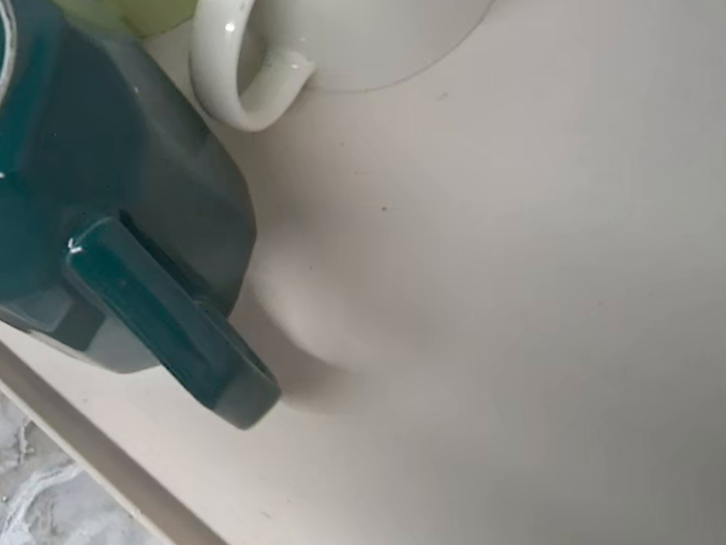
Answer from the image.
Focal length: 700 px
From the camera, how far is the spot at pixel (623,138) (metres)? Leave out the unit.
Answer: 0.223
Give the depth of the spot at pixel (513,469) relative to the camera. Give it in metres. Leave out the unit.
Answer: 0.204
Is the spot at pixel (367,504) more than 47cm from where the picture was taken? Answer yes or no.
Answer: No.
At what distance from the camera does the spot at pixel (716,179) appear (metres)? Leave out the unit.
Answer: 0.217
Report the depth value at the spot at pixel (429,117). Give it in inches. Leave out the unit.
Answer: 9.1
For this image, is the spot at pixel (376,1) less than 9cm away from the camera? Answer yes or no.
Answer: No.
